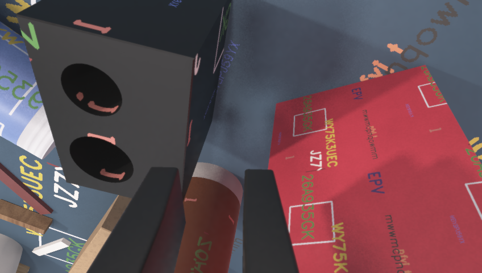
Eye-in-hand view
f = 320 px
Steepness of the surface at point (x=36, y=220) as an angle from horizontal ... 90 deg
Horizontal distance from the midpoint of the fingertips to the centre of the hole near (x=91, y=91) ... 5.4 centimeters
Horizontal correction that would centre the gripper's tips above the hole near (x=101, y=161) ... 6.9 centimeters
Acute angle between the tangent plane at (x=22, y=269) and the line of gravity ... 0 deg
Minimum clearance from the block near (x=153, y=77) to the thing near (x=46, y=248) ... 24.0 centimeters
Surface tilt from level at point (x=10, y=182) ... 1 deg
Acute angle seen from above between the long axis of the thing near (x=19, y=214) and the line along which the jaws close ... 27 deg
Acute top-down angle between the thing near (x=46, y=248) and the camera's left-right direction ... 35 deg
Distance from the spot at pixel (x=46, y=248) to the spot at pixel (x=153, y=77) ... 37.1 centimeters
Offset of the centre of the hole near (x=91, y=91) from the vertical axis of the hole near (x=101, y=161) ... 3.9 centimeters
